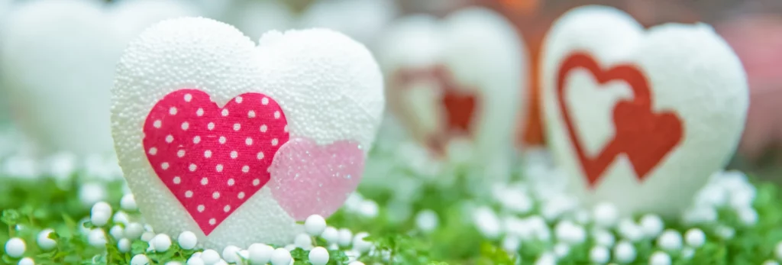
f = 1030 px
**Across, is the white foam heart at column 227, row 72 bigger than 3 inches?
(1) Yes (2) No**
2

**I want to know how far the small pink glitter heart at column 315, row 176 is from the camera.
(1) 4.9 inches (2) 8.5 inches (3) 2.9 inches (4) 14.5 inches**
2

**Am I right that the small pink glitter heart at column 315, row 176 is wider than 0.3 inches?
(1) No (2) Yes**
2

